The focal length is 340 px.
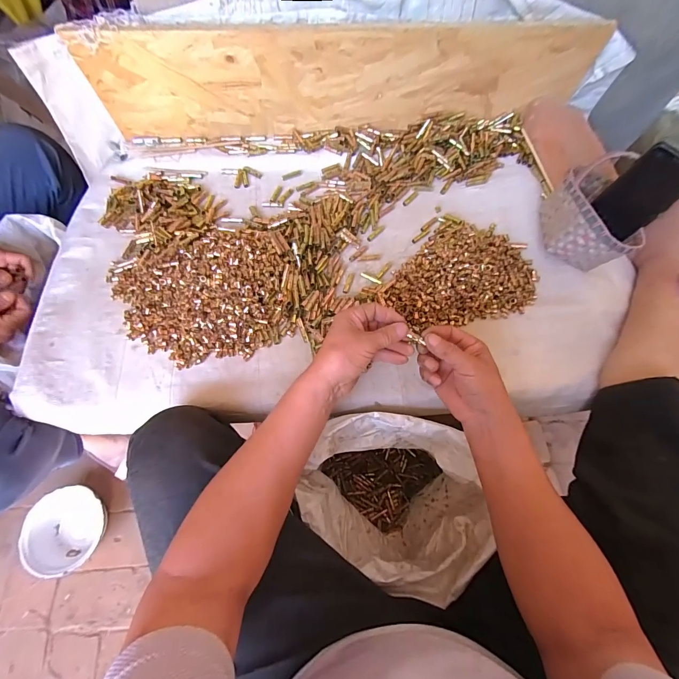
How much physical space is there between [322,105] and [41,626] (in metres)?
1.222

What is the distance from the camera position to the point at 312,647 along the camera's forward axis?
0.370m

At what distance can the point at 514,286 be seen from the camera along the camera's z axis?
0.547 meters

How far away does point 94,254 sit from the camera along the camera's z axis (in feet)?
1.937

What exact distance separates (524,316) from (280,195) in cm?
49.8

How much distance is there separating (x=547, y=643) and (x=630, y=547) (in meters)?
0.137

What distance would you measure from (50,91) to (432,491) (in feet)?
3.564

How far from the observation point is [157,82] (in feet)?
1.976

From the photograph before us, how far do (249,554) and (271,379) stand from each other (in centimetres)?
24.0

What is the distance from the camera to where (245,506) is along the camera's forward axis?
32.3 cm

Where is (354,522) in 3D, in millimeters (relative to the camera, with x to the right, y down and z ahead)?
(25, 304, 561)

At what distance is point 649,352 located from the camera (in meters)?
0.473

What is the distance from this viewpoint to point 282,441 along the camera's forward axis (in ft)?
1.170

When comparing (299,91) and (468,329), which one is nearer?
(468,329)

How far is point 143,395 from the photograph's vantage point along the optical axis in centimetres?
48.9

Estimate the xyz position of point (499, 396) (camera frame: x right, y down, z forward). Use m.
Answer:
(0.191, 0.068, 0.401)

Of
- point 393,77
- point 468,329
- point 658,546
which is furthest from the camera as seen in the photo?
point 393,77

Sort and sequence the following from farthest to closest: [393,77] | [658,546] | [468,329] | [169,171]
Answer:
1. [169,171]
2. [393,77]
3. [468,329]
4. [658,546]

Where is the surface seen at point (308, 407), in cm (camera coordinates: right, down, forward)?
(-3.5, 7.6, 37.7)

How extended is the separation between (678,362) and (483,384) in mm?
280

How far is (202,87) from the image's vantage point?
614mm

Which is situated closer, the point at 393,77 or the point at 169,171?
the point at 393,77
